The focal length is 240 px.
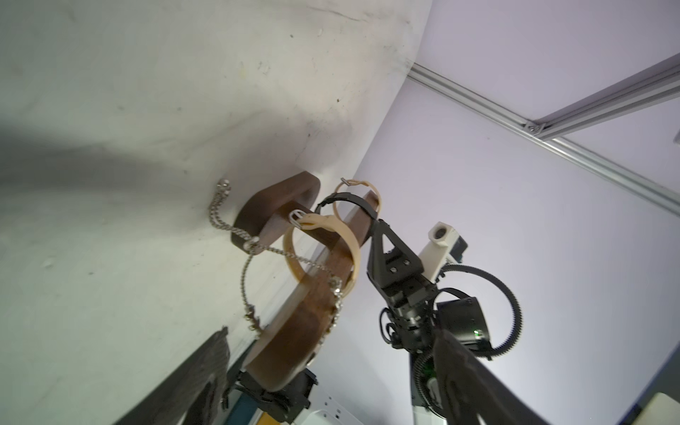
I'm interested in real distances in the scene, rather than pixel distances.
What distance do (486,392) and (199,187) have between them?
0.138 metres

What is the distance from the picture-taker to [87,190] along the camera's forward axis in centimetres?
7.5

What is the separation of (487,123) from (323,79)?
68.4cm

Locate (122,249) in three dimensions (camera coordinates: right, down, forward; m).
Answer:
(-0.087, 0.016, 0.098)

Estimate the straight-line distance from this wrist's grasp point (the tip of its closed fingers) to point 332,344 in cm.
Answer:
79.9

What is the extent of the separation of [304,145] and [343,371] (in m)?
0.806

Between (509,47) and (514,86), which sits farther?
(514,86)

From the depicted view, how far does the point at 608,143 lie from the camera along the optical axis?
56.1 cm

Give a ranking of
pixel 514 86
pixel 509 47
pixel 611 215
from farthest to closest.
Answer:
pixel 611 215, pixel 514 86, pixel 509 47

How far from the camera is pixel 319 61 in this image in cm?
16.9

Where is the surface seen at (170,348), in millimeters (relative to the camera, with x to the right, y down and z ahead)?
(-123, 97, 178)

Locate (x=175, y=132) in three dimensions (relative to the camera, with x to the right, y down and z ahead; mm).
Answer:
(-62, -28, 93)

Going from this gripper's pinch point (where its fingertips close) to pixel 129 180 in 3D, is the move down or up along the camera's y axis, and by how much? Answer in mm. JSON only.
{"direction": "up", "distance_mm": 60}

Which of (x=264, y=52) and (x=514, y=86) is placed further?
(x=514, y=86)

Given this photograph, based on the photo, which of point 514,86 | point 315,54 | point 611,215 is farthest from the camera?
point 611,215

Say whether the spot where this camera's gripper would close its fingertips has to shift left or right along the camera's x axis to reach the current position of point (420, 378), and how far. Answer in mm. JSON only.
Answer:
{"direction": "right", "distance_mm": 127}

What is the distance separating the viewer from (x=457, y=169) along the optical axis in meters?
0.706

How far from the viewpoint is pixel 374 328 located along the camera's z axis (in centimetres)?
77.1

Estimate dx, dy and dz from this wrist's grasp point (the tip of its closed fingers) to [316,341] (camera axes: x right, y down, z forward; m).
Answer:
(-0.009, 0.007, 0.016)

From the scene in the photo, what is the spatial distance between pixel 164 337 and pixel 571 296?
0.937m

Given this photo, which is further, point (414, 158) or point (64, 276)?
point (414, 158)

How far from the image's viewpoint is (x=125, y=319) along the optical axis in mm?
119

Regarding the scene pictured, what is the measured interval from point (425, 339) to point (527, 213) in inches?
21.72

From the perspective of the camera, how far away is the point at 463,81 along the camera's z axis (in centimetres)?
64.7

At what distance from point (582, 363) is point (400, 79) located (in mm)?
881

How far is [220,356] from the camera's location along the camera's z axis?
0.274ft

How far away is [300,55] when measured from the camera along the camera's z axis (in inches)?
5.68
